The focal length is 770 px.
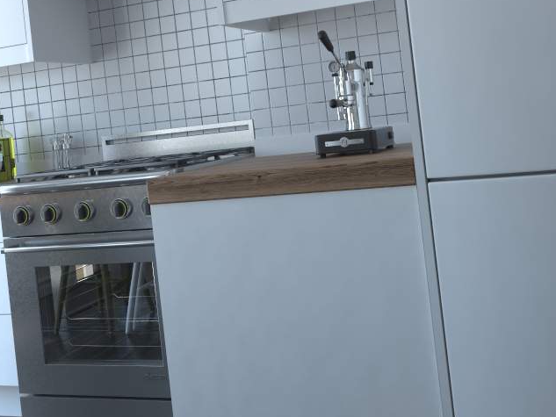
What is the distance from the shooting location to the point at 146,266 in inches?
98.7

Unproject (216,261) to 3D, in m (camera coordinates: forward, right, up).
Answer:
(2.20, -0.17, -0.14)

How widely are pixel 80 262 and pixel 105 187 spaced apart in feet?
0.91

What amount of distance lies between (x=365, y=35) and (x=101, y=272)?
1198 millimetres

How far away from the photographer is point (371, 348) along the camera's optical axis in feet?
6.80

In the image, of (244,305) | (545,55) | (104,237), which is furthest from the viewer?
(104,237)

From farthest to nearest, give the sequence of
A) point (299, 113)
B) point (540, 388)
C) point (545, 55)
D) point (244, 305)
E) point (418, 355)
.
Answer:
point (299, 113) > point (244, 305) > point (418, 355) > point (540, 388) > point (545, 55)

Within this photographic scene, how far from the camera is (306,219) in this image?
6.84ft

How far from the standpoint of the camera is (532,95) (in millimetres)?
1794

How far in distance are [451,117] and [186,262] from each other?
33.7 inches

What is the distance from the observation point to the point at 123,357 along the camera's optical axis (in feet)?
8.49

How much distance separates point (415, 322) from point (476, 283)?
0.64 feet

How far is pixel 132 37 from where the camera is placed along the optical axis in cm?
315

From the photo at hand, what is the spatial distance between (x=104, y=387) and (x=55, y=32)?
1.37 m

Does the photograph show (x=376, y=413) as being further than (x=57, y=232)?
No

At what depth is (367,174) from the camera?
1997mm

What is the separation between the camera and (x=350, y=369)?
6.89 ft

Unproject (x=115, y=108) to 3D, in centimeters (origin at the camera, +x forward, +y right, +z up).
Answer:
(323, -68, 42)

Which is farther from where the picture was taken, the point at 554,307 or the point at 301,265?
the point at 301,265

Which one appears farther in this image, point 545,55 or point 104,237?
point 104,237

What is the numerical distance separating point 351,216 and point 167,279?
59 cm

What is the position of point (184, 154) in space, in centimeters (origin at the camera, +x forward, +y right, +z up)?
(295, -36, 20)

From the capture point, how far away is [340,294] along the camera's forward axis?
6.82 feet
